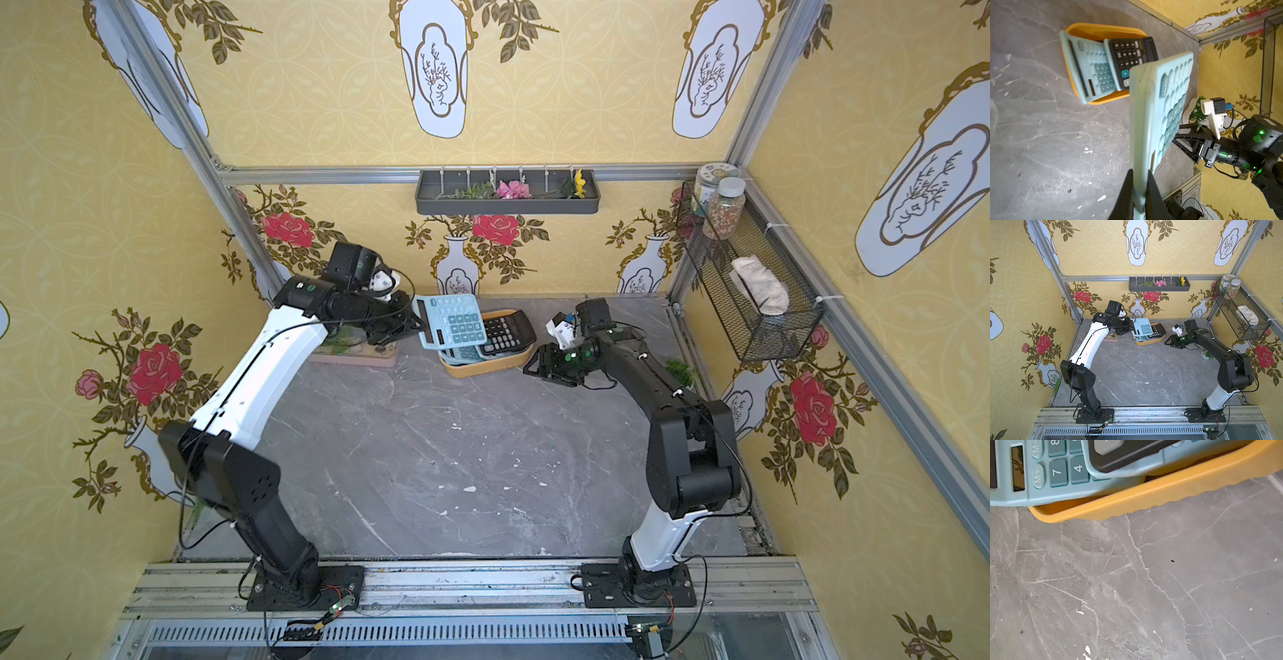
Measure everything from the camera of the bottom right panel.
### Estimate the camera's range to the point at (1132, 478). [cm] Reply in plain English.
The point at (1132, 478) is at a depth of 21.8 centimetres.

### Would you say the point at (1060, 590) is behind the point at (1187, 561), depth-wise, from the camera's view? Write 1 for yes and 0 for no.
1

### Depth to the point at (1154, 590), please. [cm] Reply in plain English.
The picture puts the point at (1154, 590) at a depth of 26.4 centimetres.

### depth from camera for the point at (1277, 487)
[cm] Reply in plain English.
The scene depth at the point at (1277, 487) is 21.1 centimetres.

